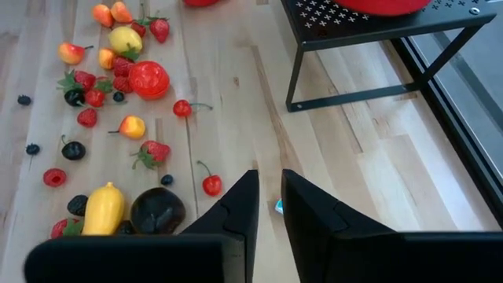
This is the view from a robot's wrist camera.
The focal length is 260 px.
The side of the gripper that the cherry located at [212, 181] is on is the left.
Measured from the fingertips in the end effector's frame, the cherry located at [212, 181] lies 2.2 inches to the left, 3.9 inches down and 6.9 inches forward.
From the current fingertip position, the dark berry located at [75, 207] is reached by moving 8.4 inches to the left, 4.7 inches down and 6.0 inches forward.
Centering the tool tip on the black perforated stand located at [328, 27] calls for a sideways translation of 2.8 inches to the right.
